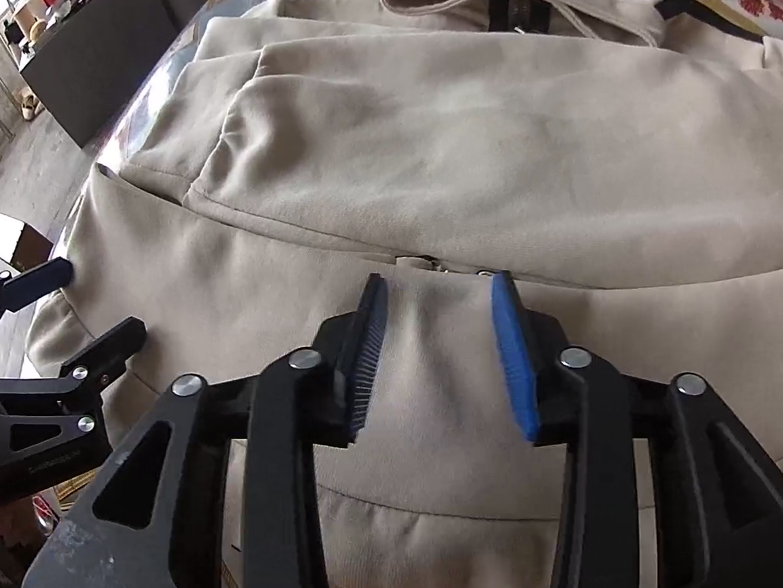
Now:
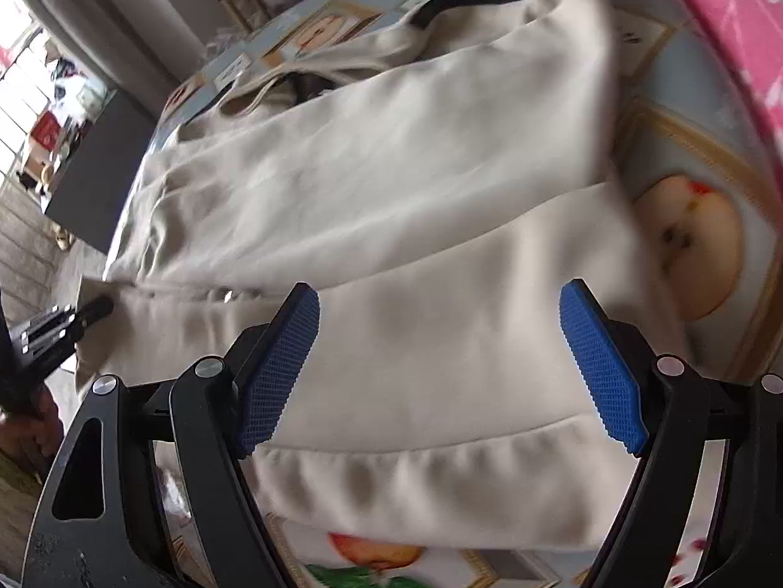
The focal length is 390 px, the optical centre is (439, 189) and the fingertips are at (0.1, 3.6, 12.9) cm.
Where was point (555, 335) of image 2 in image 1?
out of view
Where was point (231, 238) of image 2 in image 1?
[422, 176]
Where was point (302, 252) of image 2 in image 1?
[584, 230]
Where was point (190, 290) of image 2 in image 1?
[344, 242]
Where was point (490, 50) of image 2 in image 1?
[747, 78]
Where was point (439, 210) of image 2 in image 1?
[761, 230]
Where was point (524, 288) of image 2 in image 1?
out of view
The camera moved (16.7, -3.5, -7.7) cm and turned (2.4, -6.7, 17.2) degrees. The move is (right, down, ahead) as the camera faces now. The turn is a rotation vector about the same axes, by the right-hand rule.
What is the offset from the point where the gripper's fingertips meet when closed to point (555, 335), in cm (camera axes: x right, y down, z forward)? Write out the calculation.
Same point in image 1: out of view, so can't triangulate
Depth ≈ 13.9 cm
Right of the camera ≈ 4.5 cm
Down from the camera ≈ 5.6 cm
From the fingertips = (right, down, depth) - fingertips = (4.5, 5.6, 13.9) - (0.1, 3.6, 12.9) = (4.4, 2.0, 1.0) cm
Between the fingers? no
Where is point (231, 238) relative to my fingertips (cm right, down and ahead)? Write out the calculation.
Same point in image 1: (422, 176)
Lens distortion: too large to triangulate
Depth ≈ 25.7 cm
Right of the camera ≈ -15.3 cm
Down from the camera ≈ 3.6 cm
From the fingertips = (right, down, depth) - fingertips = (-15.3, 3.6, 25.7) - (0.1, 3.6, 12.9) = (-15.4, 0.0, 12.8) cm
Between the fingers? no
